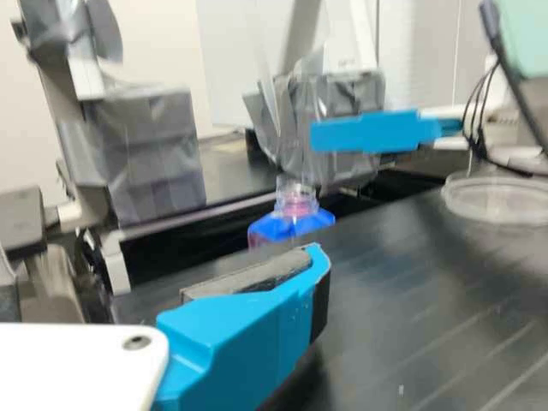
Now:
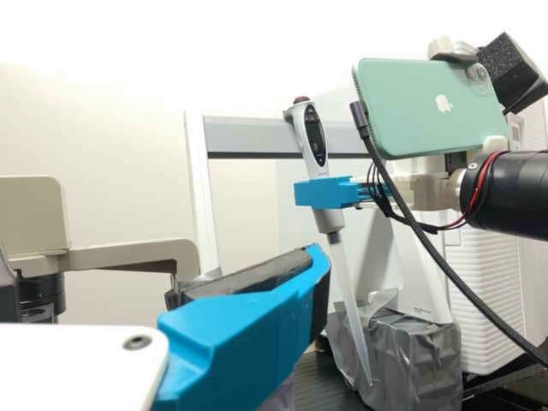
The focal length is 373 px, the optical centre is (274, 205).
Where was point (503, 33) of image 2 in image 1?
out of view
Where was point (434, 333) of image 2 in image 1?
[356, 82]
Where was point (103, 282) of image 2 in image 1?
[3, 101]
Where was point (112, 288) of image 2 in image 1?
[16, 108]
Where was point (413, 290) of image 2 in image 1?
[338, 41]
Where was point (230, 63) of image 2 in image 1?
out of view
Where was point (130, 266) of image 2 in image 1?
out of view
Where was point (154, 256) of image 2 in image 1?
out of view
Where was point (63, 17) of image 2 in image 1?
out of view
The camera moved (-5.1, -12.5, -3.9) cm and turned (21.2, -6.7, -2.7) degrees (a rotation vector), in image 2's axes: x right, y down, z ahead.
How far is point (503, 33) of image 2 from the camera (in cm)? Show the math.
Match in image 1: out of view, so can't triangulate
Depth ≈ 43.1 cm
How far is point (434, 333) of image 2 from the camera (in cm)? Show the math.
Match in image 1: (356, 82)
Lens distortion: small
Corrected for the turn = (356, 82) rotated by (-21.2, 6.7, 2.7) degrees = (401, 228)
Parallax in y = 228 − 333 = -105 px
Pixels from centre = 228 − 205 = 23 px
Depth = (focal length × move down − pixels from centre × move ahead) / parallax = (373 × (-12.5) − 23 × (-3.9)) / (-105) = (-4662.5 − (-89.7)) / (-105) = -4572.8 / (-105) = 43.6 cm
